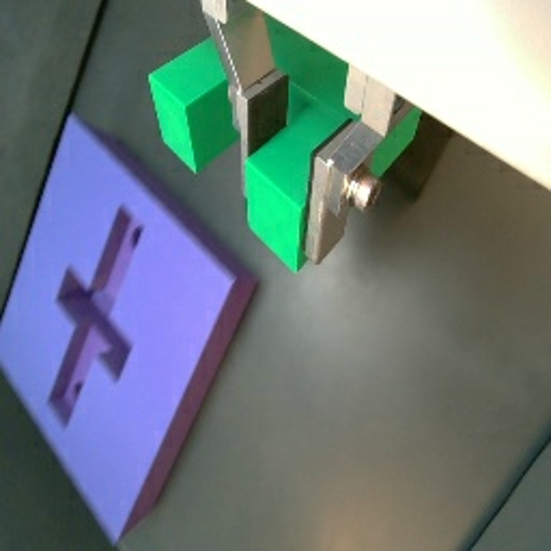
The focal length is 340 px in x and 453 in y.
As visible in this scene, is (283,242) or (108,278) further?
(108,278)

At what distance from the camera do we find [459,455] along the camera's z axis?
0.862ft

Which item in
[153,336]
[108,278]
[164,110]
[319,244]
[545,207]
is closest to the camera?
[319,244]

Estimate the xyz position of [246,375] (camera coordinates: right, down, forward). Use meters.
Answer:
(-0.022, 0.072, 0.330)

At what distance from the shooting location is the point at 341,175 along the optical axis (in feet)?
0.37

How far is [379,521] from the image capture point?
284mm

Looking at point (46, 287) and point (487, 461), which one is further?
point (46, 287)

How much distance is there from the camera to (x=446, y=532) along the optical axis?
0.871ft

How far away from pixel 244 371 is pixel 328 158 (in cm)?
24.1

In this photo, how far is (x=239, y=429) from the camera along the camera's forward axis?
332 mm

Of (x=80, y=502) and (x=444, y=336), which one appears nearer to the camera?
(x=444, y=336)

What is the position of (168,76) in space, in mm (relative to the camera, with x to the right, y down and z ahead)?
(-52, -79, 175)

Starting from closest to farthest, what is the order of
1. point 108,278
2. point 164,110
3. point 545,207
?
point 164,110, point 545,207, point 108,278

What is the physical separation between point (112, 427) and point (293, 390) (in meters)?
0.18

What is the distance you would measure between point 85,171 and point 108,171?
0.03 meters

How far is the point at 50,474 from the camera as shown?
40.8 cm

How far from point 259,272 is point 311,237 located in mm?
191

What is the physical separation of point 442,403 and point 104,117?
0.42 metres

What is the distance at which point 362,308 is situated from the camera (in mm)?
290

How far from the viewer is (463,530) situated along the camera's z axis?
0.856ft

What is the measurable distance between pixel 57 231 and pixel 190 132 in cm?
25.8

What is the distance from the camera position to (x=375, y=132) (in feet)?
0.38

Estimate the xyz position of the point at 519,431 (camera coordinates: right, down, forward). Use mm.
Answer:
(187, 86, 248)
